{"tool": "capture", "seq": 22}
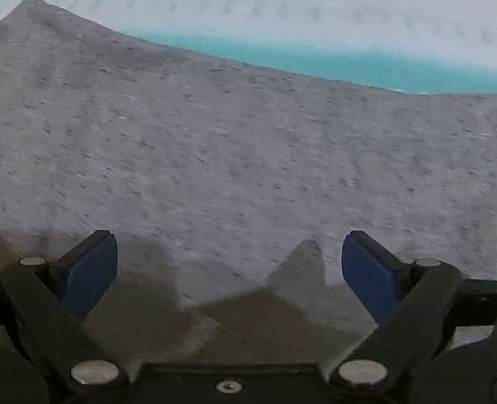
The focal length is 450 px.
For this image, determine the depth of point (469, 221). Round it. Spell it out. nineteen centimetres
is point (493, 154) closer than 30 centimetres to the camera yes
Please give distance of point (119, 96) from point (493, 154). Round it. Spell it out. twenty centimetres
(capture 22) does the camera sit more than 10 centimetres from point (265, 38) yes
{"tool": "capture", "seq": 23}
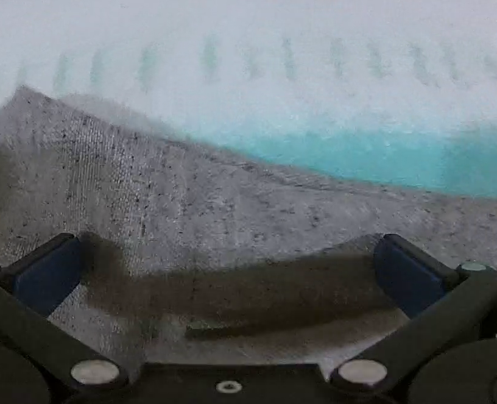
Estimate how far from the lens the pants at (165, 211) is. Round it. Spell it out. fifteen centimetres
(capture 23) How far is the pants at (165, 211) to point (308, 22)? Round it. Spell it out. eleven centimetres
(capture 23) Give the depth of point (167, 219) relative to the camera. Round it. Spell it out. fifteen centimetres
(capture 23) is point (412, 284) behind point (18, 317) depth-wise yes
